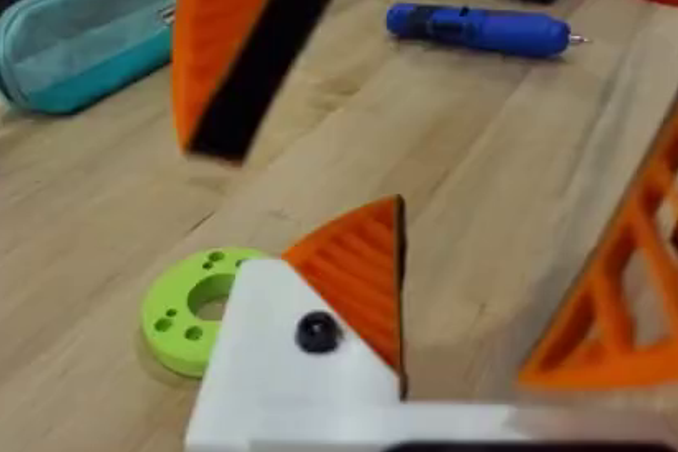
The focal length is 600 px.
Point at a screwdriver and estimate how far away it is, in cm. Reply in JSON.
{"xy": [481, 27], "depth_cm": 65.7}
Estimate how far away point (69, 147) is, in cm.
51.4
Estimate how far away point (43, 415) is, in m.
0.315
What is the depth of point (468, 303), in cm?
38.2
